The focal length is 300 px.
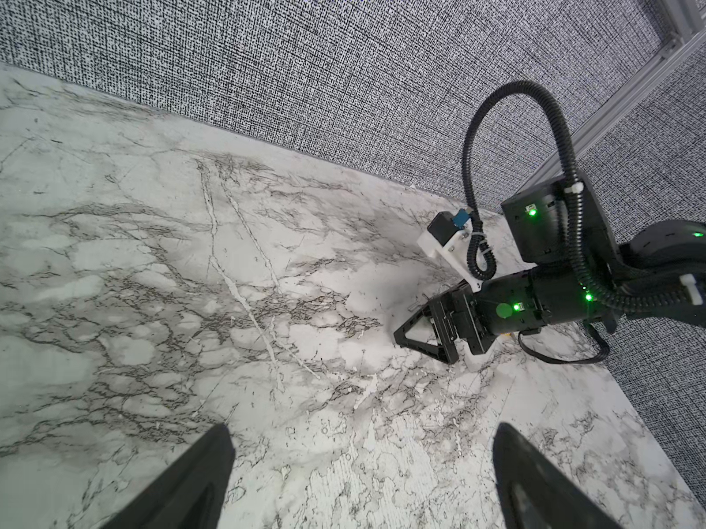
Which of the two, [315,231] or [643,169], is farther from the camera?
[643,169]

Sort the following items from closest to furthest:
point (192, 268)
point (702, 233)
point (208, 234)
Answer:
point (702, 233), point (192, 268), point (208, 234)

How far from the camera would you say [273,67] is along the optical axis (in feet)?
1.53

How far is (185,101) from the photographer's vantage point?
462 millimetres

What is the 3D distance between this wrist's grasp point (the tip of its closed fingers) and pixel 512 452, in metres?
0.04

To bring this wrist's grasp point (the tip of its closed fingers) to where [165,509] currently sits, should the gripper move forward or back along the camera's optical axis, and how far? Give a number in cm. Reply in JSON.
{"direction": "back", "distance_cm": 2.9}

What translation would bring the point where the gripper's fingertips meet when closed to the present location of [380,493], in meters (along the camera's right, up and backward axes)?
(0.023, -0.143, -0.172)

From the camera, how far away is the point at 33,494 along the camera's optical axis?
179 mm

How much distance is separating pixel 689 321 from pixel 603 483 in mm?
336

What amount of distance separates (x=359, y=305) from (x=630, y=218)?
0.69 meters

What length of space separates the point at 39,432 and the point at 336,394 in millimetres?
217

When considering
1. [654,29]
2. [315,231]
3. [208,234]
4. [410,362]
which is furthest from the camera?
[654,29]

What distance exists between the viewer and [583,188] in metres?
0.24

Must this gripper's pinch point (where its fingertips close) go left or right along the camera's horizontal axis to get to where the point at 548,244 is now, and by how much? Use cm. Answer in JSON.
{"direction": "right", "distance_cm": 17.3}

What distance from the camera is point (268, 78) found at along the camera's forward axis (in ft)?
1.55

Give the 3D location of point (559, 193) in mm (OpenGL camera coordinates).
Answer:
(176, 56, -250)

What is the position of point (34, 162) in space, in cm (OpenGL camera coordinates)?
(-30.9, 9.2, -29.8)

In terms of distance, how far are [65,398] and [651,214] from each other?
966 millimetres

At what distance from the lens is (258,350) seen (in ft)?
0.96

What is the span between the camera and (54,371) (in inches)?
8.47

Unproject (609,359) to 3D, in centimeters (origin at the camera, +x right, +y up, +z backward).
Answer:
(59.4, -20.5, -66.6)

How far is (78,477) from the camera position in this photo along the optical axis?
0.19m

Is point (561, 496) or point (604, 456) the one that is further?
point (604, 456)

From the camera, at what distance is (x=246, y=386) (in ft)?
0.88

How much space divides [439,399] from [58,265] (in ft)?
1.32

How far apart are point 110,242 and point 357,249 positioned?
0.29 m

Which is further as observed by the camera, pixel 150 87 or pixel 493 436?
pixel 150 87
